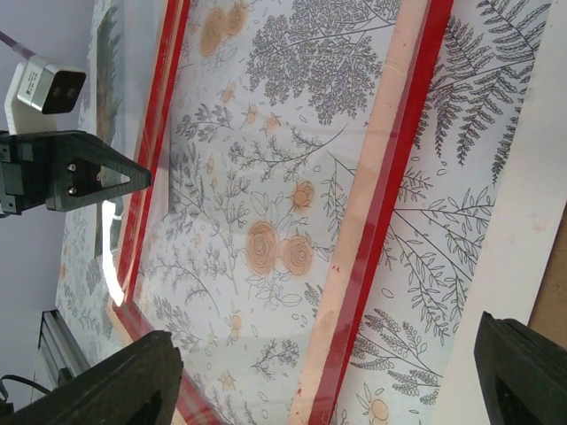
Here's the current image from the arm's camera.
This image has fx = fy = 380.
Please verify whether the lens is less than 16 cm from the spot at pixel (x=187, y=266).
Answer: No.
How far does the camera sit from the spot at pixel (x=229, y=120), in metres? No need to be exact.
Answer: 0.33 m.
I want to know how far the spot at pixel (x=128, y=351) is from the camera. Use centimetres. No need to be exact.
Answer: 8 cm.
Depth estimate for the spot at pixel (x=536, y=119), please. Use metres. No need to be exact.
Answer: 0.14 m.
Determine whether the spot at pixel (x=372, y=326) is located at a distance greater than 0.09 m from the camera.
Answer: Yes.
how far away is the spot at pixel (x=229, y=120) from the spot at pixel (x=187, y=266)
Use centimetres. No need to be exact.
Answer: 14 cm.
